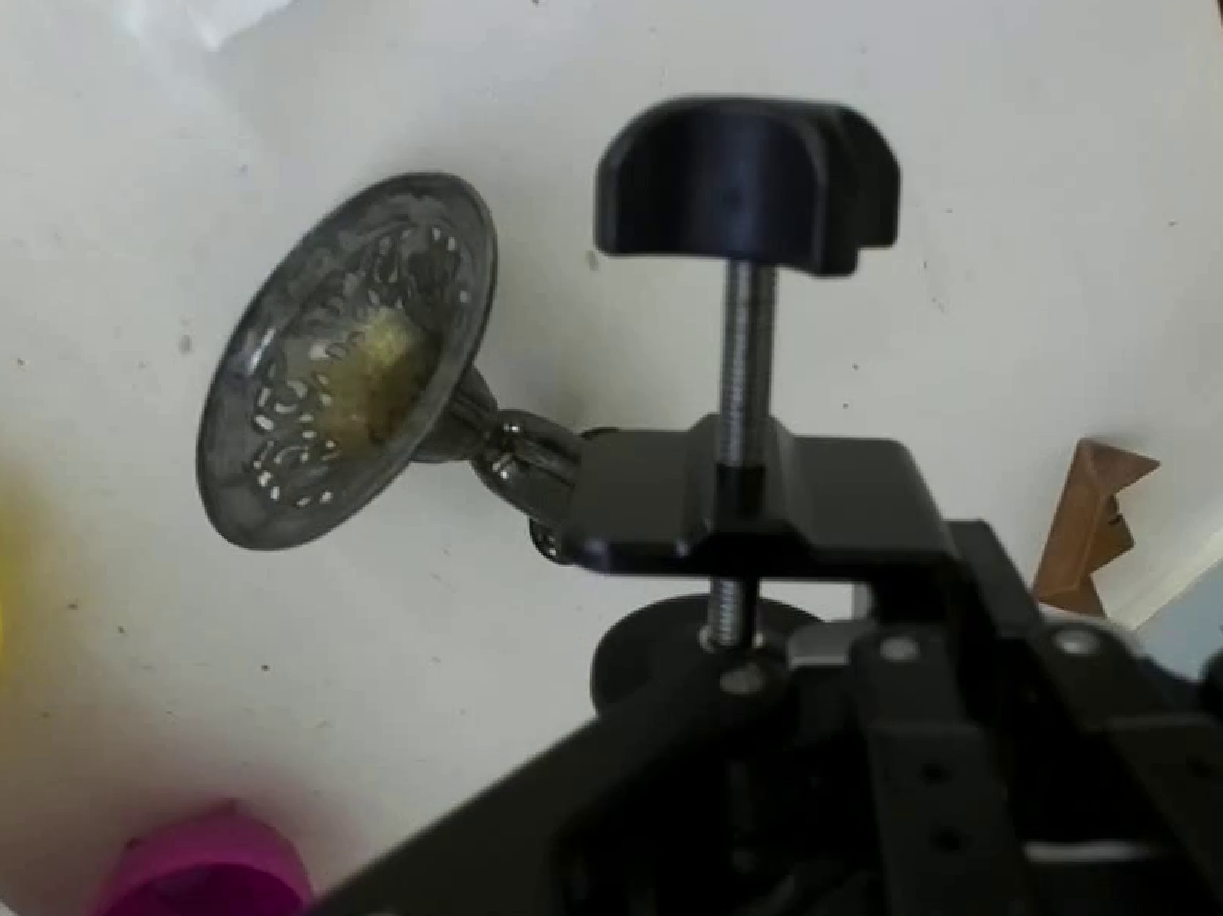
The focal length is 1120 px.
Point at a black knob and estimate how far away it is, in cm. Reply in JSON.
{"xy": [744, 179], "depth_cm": 13.0}
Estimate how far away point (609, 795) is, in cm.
10.0
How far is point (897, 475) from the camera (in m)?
0.168
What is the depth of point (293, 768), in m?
0.332
